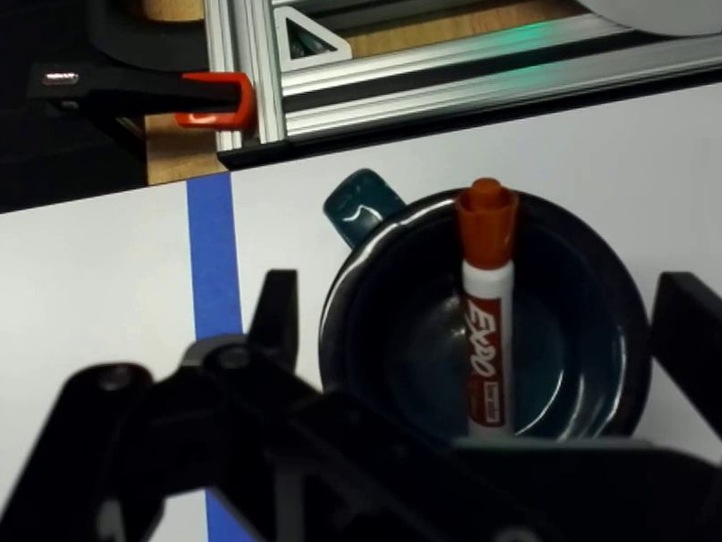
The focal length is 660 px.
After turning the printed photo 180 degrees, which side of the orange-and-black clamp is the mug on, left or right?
Left.
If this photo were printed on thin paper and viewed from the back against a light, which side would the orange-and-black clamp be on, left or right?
Right.
